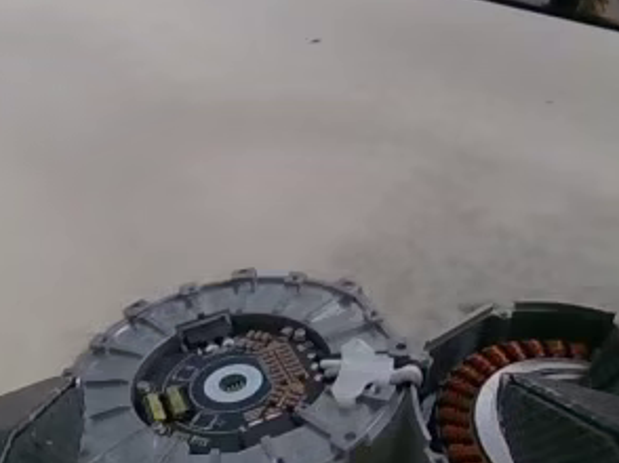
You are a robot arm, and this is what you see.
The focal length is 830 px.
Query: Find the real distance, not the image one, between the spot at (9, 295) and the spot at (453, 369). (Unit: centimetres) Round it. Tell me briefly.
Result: 13 centimetres
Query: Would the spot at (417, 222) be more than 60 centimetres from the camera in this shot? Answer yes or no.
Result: no
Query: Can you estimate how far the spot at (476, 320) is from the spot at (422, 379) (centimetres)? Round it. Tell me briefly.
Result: ~3 centimetres
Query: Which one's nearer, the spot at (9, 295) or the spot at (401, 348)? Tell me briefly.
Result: The spot at (401, 348) is in front.
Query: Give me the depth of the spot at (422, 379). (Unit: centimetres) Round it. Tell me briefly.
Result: Approximately 20 centimetres.
